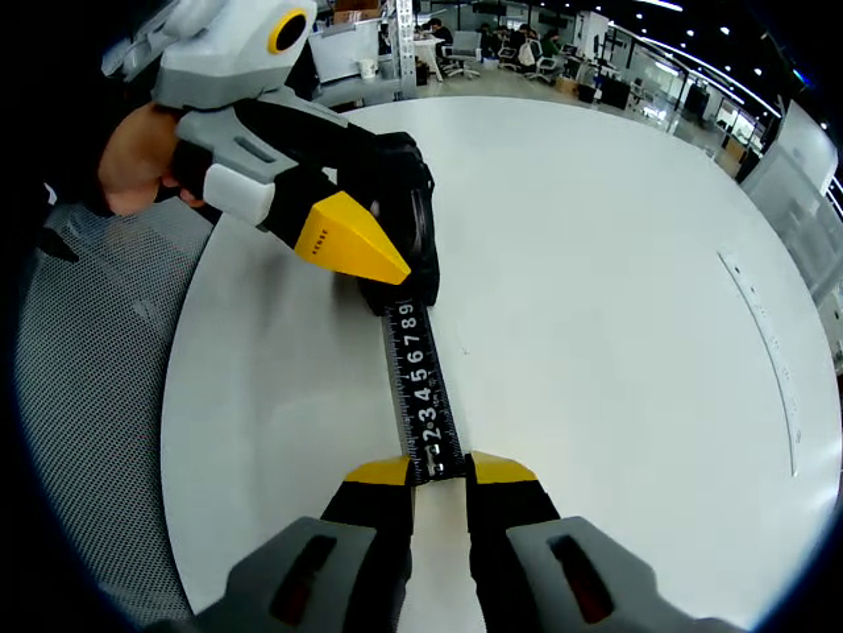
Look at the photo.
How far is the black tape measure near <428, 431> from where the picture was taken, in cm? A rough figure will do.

About 12 centimetres.

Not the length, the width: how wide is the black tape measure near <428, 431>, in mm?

About 23 millimetres.

